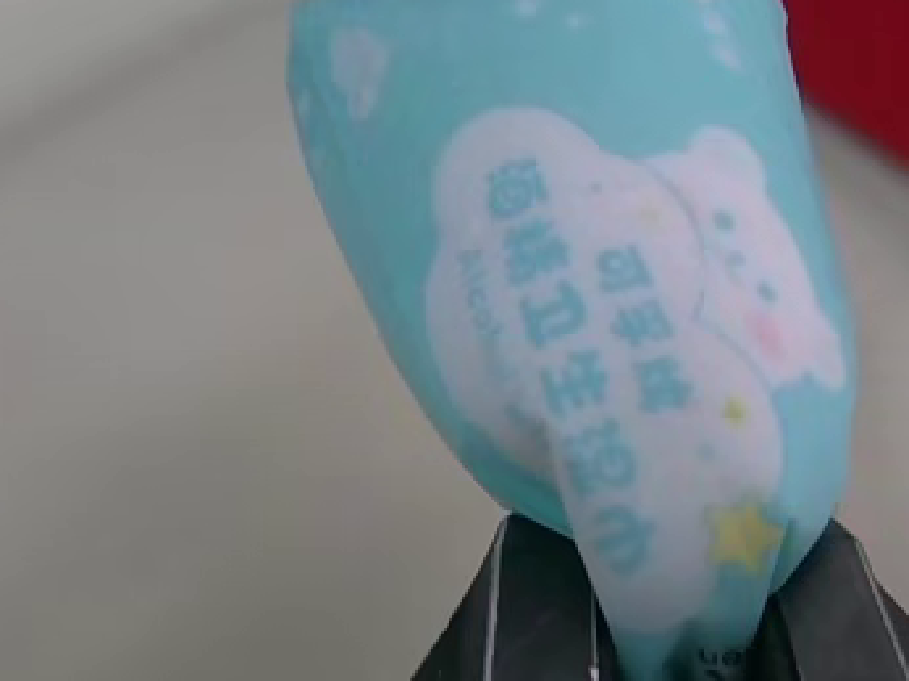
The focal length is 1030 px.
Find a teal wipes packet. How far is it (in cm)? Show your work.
Pixel: (602, 332)
Edge pixels: (468, 470), (843, 306)
Apparent size = √((843 − 468)² + (470 − 306)²) = 409 px
Actual size ≈ 2.8 cm
Depth = focal length × actual size / apparent size = 1030 × 2.8 / 409 = 7.1 cm
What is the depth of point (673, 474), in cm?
6.4
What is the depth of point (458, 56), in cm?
7.0
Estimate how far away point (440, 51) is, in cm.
7.0
